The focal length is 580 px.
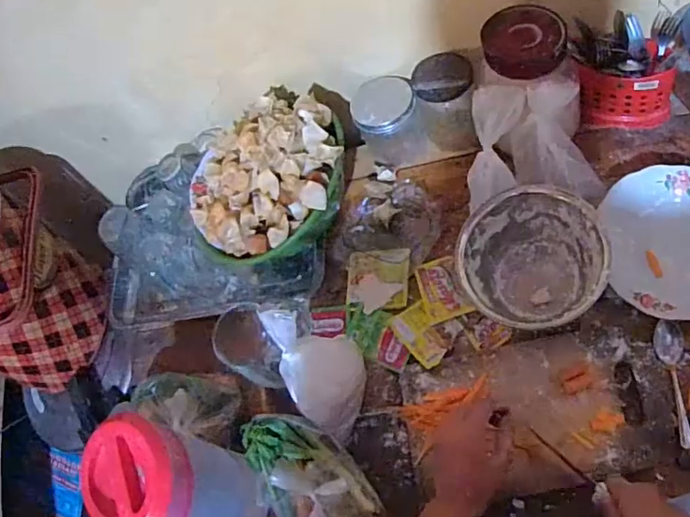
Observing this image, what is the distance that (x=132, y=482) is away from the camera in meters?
0.514

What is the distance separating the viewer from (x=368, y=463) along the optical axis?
0.674 meters

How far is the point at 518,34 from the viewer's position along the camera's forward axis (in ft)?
2.056

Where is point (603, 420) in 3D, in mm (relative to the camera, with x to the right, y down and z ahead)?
(279, 185, 579)

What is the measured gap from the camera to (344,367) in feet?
2.095

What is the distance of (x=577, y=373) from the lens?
2.012 ft

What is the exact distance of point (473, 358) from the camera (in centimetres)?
67.3

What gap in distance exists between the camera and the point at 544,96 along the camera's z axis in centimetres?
59.1

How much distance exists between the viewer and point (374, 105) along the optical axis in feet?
2.645

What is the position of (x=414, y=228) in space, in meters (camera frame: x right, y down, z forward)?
(0.093, -0.040, 0.776)

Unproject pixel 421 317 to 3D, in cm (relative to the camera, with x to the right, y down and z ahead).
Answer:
(9.7, 7.5, 72.7)

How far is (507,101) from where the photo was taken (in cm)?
59.2
